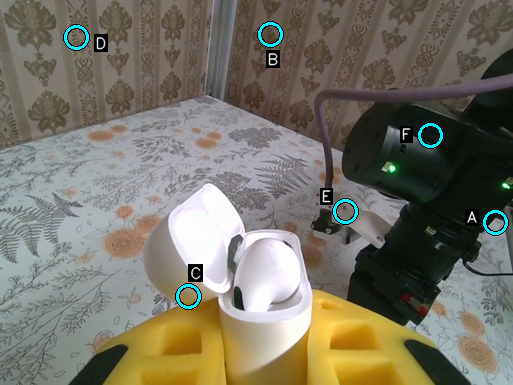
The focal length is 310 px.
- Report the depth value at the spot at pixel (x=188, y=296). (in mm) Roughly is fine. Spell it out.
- sixty-four millimetres
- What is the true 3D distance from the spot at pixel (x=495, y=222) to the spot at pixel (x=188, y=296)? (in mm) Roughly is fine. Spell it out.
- six hundred seventy-three millimetres
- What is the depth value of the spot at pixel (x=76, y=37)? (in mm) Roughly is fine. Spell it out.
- five hundred twelve millimetres
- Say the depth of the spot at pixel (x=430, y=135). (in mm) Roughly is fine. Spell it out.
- two hundred five millimetres
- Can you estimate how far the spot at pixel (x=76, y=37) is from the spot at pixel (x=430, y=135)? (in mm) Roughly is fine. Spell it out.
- five hundred sixty-one millimetres
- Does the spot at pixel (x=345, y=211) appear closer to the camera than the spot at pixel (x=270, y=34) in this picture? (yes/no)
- yes
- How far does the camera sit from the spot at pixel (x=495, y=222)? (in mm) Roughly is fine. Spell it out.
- five hundred sixty-six millimetres
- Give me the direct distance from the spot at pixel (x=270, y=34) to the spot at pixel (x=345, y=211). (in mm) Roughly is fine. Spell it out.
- five hundred seventy-five millimetres
